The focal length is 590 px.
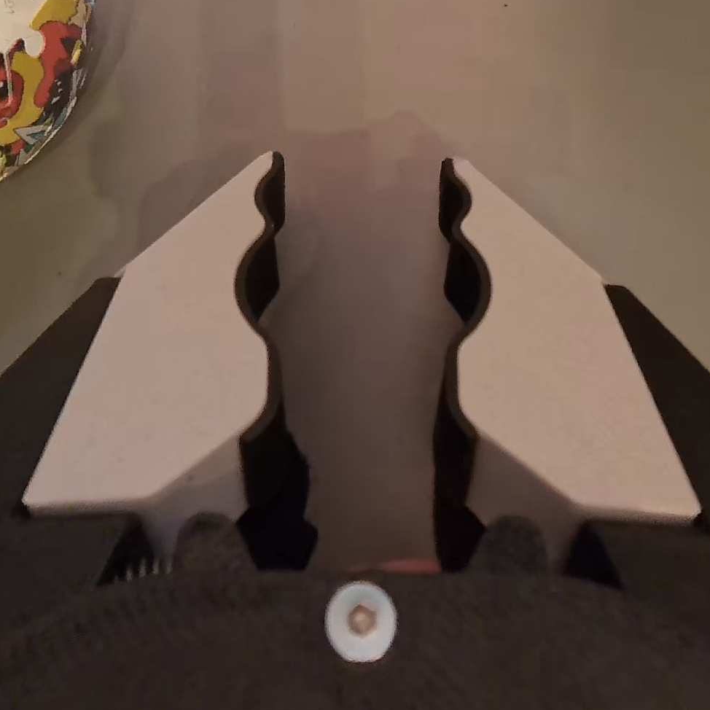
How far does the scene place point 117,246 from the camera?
6.72 inches

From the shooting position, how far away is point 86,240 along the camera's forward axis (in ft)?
0.57

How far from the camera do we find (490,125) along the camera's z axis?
5.84 inches

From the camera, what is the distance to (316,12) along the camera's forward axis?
161 millimetres

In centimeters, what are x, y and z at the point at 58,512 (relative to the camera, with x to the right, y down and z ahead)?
(-3.1, 1.5, 6.8)

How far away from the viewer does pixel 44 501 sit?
2.68 inches

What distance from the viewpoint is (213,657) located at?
0.179 feet

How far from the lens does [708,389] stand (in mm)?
79

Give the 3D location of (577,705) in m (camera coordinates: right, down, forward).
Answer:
(0.017, 0.025, 0.053)

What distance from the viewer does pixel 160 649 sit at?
0.06 meters

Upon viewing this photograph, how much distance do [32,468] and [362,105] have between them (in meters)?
0.13
